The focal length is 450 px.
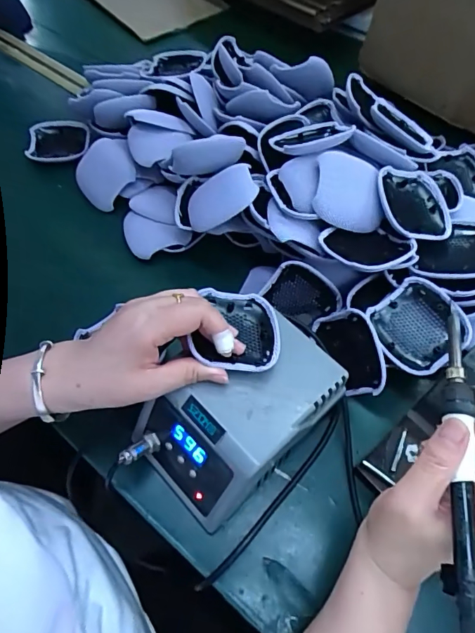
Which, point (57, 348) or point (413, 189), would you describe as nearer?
point (57, 348)

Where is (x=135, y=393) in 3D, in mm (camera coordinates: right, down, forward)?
(-75, 57, 331)

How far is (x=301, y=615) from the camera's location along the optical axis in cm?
35.1

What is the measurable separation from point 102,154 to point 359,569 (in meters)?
0.53

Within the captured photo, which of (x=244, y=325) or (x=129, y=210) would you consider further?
(x=129, y=210)

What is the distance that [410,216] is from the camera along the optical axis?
1.472ft

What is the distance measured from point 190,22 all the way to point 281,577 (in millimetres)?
892

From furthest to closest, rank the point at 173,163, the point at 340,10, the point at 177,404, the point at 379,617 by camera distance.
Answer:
1. the point at 340,10
2. the point at 173,163
3. the point at 177,404
4. the point at 379,617

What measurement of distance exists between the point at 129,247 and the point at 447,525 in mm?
415

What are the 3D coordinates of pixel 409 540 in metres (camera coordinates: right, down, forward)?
(0.107, 0.139, 0.278)

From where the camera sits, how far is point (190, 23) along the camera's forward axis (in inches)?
32.28

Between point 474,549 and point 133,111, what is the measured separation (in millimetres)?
543

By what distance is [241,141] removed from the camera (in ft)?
1.54

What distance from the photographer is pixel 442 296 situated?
415 mm

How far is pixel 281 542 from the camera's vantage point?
0.38 metres

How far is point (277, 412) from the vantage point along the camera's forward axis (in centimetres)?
34.8

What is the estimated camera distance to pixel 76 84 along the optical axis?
69.0cm

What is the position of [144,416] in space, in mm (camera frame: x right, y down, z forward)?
(-84, 90, 402)

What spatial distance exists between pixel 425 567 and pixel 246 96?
0.49 metres

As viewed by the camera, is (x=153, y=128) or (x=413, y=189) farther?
(x=153, y=128)

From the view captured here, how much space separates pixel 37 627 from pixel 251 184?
1.286 ft

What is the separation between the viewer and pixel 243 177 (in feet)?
1.54

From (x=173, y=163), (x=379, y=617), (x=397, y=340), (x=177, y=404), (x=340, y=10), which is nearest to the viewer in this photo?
(x=379, y=617)
